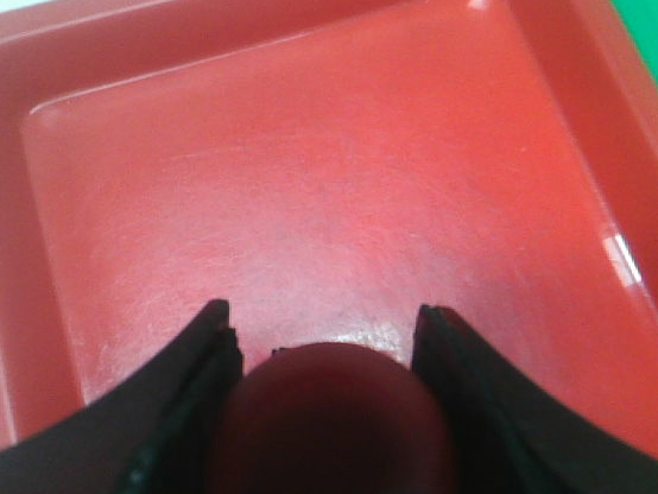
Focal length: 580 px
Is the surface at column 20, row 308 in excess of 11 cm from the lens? Yep.
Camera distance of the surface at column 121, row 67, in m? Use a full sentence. The distance between the lens and the surface at column 121, row 67 is 0.235 m.
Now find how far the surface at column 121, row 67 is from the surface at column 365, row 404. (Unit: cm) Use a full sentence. The vector from the surface at column 365, row 404 to the surface at column 121, row 67 has a length of 19.5 cm.
